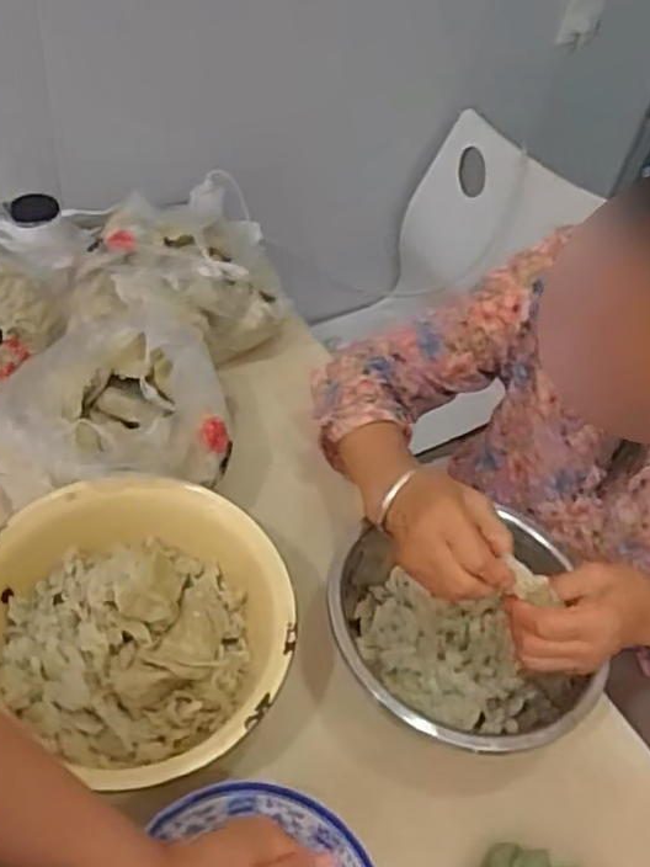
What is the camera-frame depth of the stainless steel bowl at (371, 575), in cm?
68.3
